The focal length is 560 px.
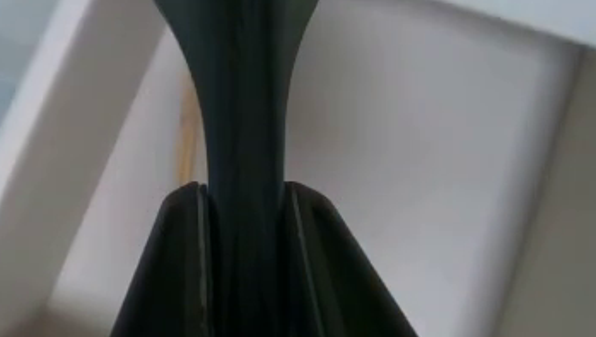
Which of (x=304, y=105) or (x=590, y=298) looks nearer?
(x=590, y=298)

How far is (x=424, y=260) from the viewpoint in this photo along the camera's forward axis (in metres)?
0.438

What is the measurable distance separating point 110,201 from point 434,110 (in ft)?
0.867

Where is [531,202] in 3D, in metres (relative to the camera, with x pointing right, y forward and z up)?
(0.166, 0.434, -0.026)

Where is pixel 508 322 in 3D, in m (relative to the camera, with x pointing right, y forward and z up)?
(0.138, 0.393, -0.104)

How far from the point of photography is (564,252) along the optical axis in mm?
360

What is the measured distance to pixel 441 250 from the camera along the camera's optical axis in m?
0.441

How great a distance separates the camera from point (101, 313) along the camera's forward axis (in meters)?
0.400

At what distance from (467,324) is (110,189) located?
0.948 ft

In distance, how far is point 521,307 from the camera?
0.384 m

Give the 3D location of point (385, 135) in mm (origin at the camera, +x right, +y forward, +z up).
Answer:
(65, 458, 24)

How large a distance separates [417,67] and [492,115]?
0.067 metres

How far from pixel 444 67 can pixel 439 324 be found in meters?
0.197

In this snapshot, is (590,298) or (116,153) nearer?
(590,298)

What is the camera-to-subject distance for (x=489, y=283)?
1.417ft

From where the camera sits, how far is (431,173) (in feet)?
1.488

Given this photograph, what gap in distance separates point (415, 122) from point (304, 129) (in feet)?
0.280

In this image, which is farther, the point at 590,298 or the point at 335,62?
the point at 335,62

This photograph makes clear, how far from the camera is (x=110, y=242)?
1.374 ft

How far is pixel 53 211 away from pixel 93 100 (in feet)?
0.272

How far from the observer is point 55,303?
0.400m
